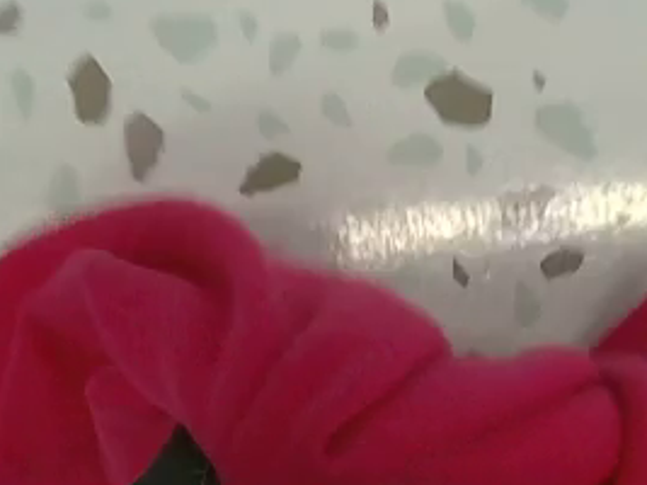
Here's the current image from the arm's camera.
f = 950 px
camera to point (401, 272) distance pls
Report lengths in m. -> 0.290 m
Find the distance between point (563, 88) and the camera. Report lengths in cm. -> 29.2 cm
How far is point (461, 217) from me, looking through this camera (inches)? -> 11.4 in
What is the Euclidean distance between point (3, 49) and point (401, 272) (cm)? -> 13.9 cm
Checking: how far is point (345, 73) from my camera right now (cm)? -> 29.0 cm
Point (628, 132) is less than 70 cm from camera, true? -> yes
